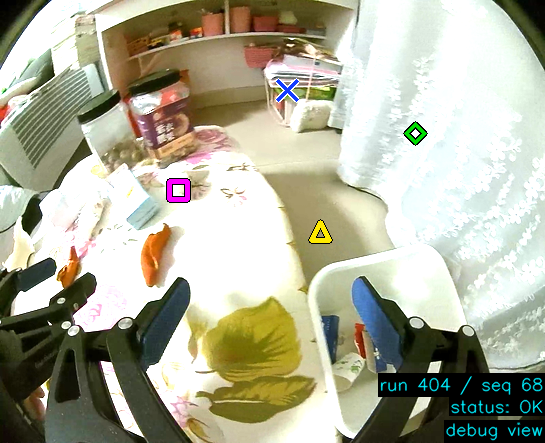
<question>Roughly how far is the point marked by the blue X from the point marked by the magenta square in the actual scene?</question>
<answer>About 0.744 m.</answer>
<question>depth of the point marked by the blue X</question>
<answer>About 0.771 m.</answer>
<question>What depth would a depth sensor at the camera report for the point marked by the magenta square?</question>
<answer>About 0.274 m.</answer>
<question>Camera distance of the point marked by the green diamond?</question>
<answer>About 0.425 m.</answer>
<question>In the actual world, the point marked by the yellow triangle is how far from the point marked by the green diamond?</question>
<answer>About 0.394 m.</answer>
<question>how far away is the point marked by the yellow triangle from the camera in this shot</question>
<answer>About 0.591 m.</answer>
